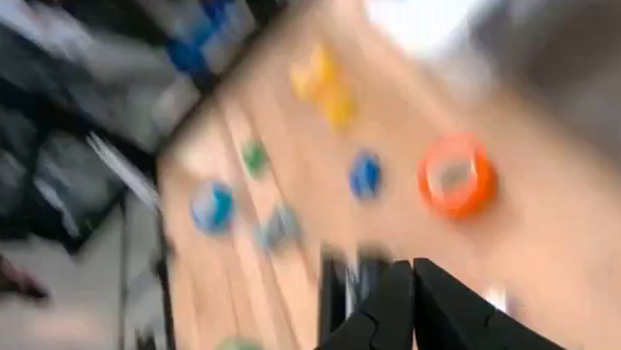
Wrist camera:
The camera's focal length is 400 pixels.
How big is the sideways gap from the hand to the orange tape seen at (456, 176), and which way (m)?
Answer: right 0.062
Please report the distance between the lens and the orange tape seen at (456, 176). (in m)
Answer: 0.337
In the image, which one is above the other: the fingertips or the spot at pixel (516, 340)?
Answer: the fingertips
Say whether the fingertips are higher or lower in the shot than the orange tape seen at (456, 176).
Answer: lower
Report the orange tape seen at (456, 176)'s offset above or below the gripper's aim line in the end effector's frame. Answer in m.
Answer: down 0.039
